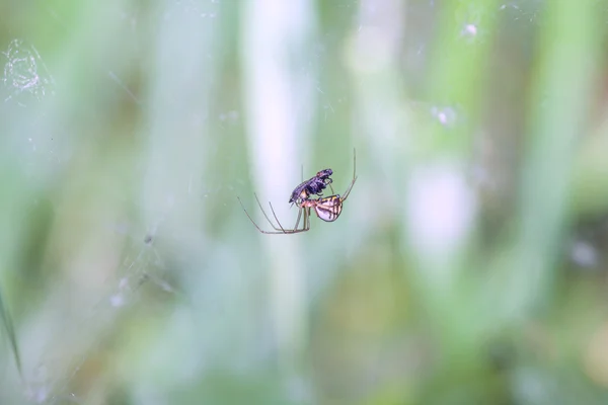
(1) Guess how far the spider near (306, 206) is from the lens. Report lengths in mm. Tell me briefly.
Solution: From the viewpoint of this photo, the spider near (306, 206) is 89 mm away.
